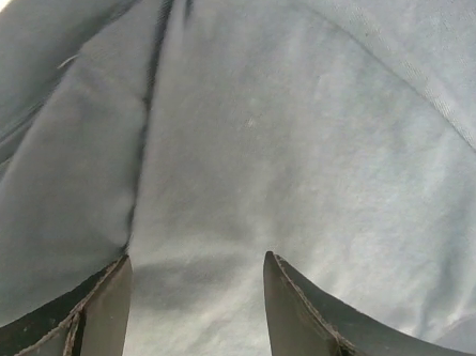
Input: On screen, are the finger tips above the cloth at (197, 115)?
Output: No.
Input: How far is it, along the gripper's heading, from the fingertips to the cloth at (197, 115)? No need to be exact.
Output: About 4 cm along the axis.
